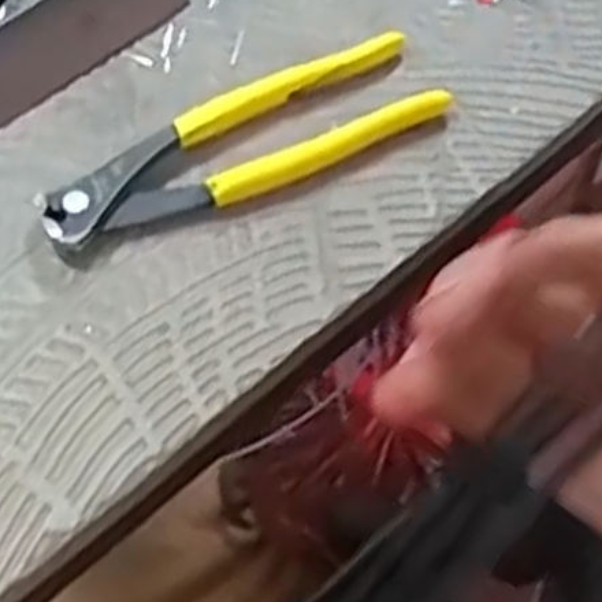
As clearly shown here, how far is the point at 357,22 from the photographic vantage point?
1.556 feet

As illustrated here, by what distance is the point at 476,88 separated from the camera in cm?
45.1

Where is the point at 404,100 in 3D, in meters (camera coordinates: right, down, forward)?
(0.042, -0.082, 0.438)

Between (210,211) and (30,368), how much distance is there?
0.088m

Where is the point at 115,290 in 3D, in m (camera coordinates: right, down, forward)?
(-0.068, -0.004, 0.406)

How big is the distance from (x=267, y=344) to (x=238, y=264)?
0.036 metres

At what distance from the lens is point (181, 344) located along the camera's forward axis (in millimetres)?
396

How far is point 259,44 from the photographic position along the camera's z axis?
470mm

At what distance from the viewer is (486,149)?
43.5 cm

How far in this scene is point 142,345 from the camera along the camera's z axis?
396 mm

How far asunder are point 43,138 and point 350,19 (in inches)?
5.64

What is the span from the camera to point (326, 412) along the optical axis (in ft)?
3.564

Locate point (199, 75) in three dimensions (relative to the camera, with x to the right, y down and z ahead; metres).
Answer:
(-0.044, -0.096, 0.462)

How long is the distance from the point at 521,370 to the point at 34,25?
27.6 cm

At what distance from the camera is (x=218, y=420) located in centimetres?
38.3

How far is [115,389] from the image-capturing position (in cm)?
38.7

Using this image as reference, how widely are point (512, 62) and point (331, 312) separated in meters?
0.146
